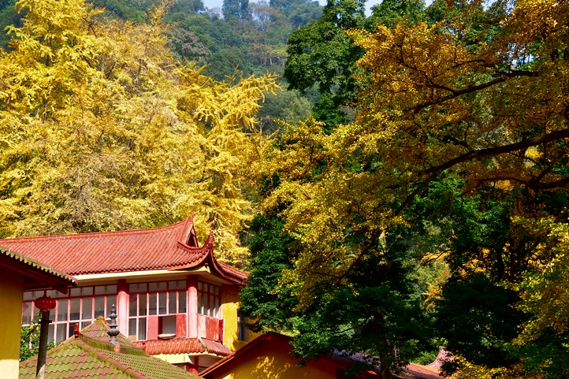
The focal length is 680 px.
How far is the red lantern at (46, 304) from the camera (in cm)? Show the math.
Edge pixels: (34, 303), (56, 303)
Real size ≈ 30.7 cm
Apparent size = 56 − 34 = 22 px
Distance from the camera = focal length × real size ÷ apparent size = 680 × 30.7 ÷ 22 = 948.9 cm
